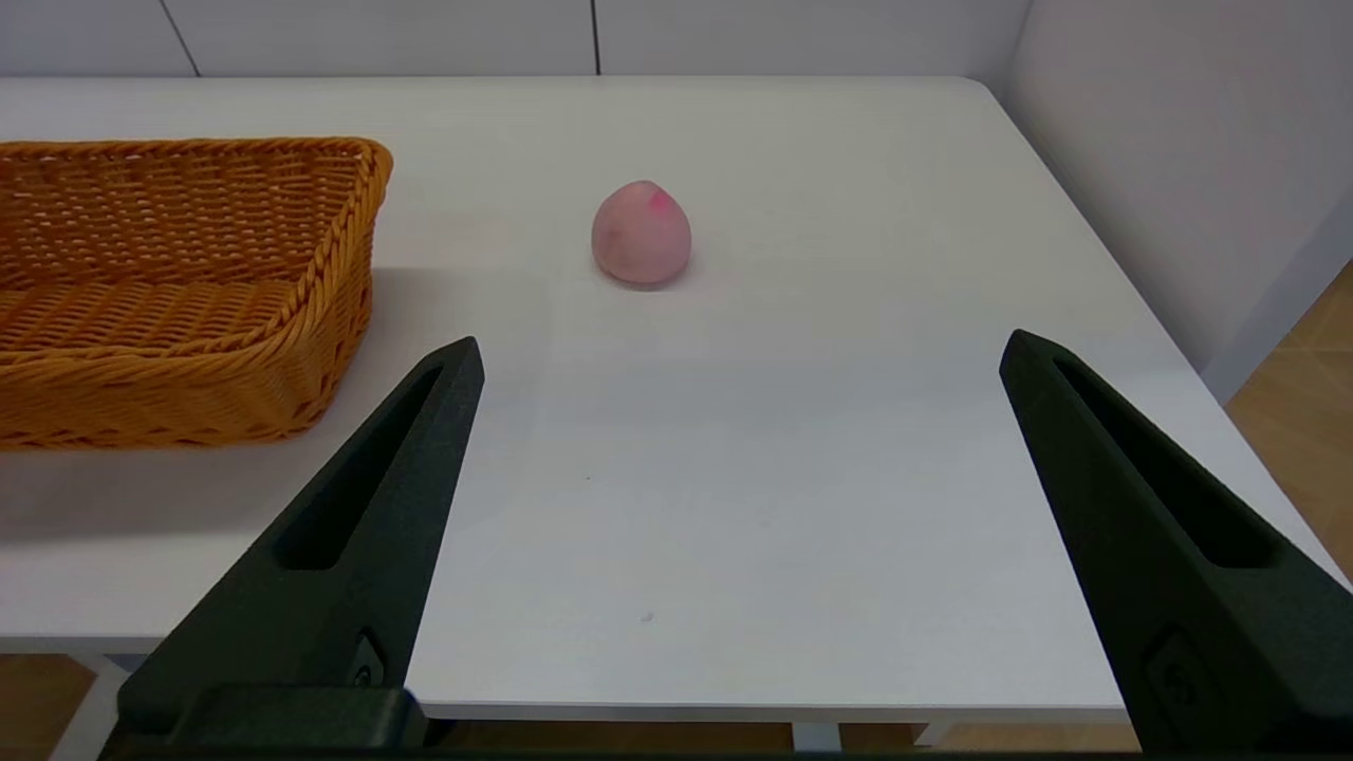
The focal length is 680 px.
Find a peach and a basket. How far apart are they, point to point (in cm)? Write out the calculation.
Peach: pixel (640, 234), depth ≈ 39.4 cm
Basket: pixel (180, 285), depth ≈ 39.9 cm
Offset in the image plane ≈ 27.3 cm
Depth offset = 39.9 - 39.4 = 0.5 cm
Straight-line distance = √(offset in the image plane² + depth offset²) = √(27.3² + 0.5²) = 27.3 cm
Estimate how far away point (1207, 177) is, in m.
0.383
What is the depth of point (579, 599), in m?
0.265
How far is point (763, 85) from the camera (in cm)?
63.7
